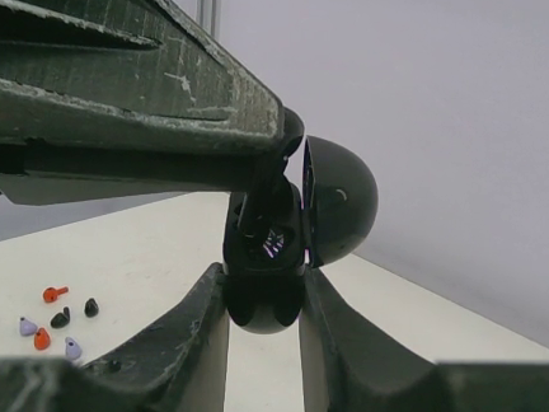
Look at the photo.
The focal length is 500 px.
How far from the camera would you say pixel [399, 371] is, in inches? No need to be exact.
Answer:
around 3 in
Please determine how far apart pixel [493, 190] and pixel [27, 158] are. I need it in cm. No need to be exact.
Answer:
around 58 cm
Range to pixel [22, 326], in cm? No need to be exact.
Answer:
around 49 cm
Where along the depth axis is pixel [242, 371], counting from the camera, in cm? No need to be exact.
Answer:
around 48 cm
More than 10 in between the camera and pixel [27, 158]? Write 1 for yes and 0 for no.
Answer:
0
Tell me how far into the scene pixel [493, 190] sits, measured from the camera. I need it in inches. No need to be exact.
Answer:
around 24 in
